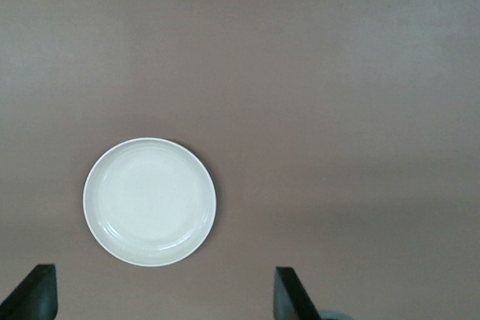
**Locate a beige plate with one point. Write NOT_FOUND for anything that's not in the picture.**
(149, 201)

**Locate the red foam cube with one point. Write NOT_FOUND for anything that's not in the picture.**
NOT_FOUND

